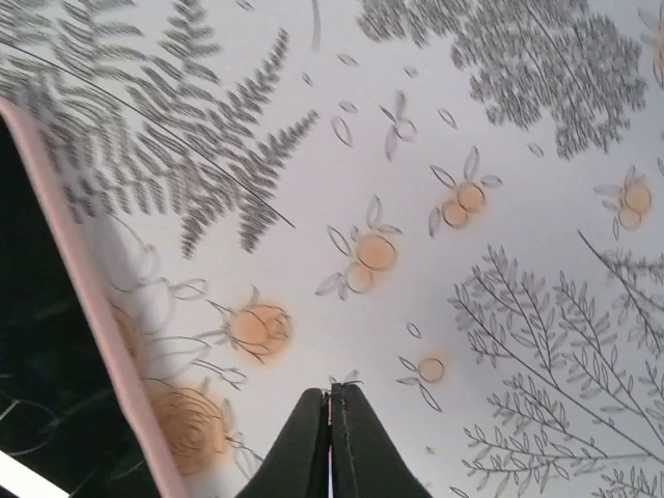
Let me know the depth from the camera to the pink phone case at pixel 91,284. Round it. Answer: 13 cm.
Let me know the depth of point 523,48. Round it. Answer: 15 cm.
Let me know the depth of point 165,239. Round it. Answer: 14 cm.
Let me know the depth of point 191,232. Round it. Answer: 14 cm.
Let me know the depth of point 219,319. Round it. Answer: 14 cm.
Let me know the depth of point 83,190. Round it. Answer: 14 cm.
